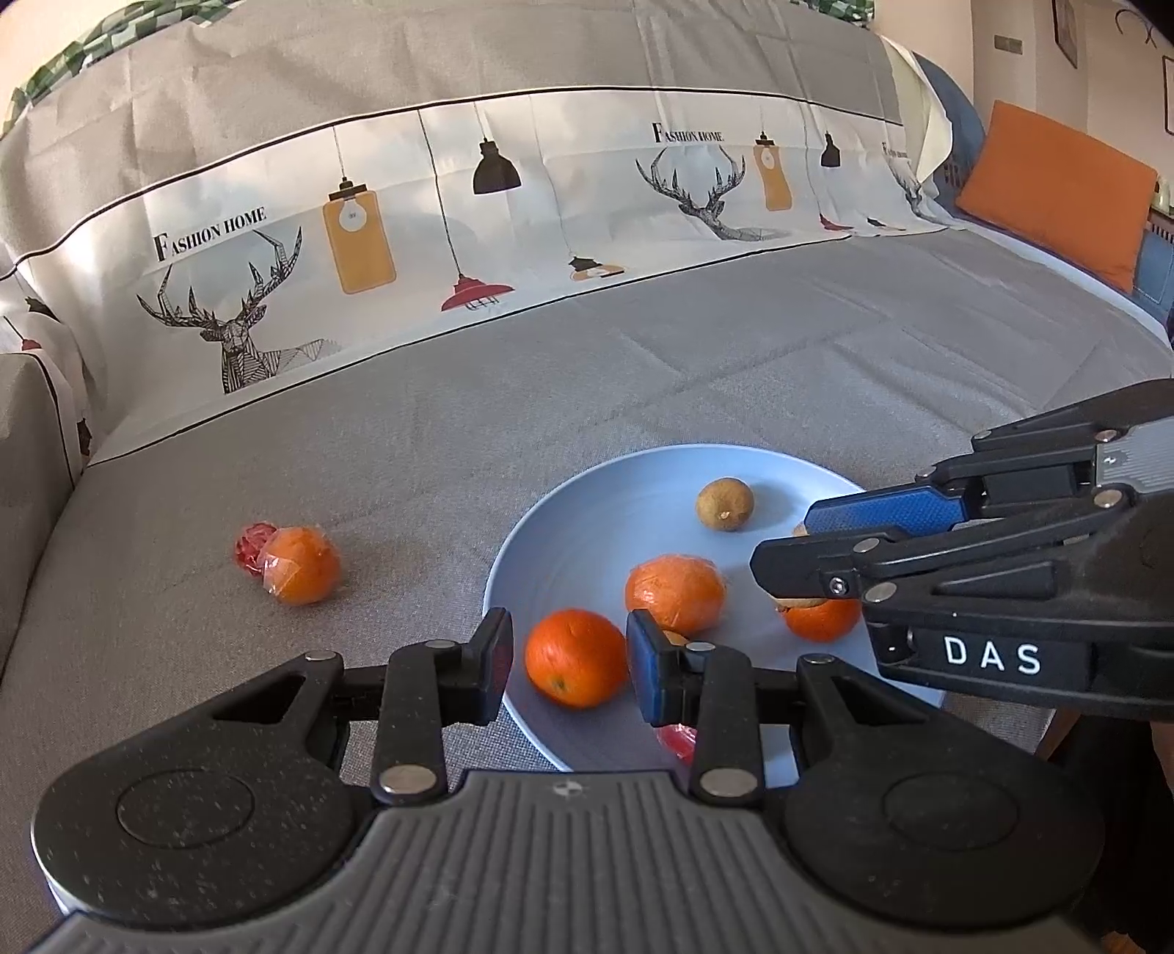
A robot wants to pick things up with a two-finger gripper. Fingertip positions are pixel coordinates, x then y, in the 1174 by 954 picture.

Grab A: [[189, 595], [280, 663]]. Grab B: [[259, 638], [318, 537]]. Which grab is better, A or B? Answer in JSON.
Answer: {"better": "B", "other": "misses"}

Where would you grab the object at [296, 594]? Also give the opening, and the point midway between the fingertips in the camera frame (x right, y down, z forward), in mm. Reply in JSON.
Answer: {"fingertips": [[227, 587], [368, 550]], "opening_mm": 87, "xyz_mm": [-147, 42, 261]}

